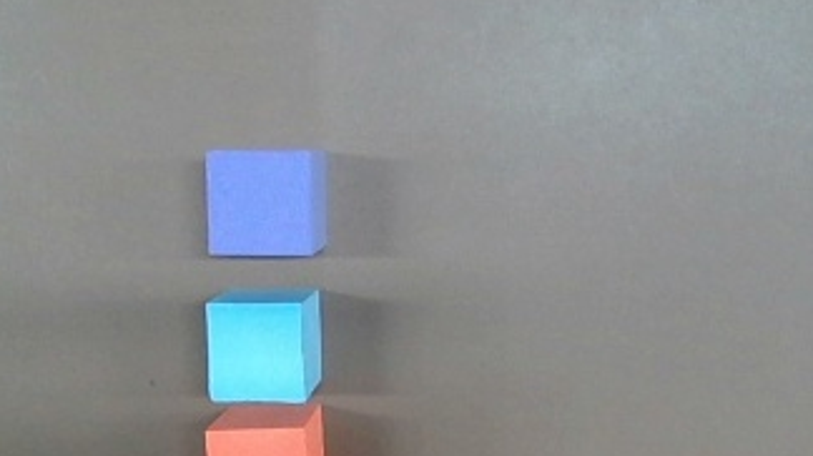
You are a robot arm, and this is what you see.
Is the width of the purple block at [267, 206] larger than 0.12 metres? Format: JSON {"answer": false}
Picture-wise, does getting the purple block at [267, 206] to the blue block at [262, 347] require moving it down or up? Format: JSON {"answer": "down"}
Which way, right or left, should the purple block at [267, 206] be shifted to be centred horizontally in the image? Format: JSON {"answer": "right"}
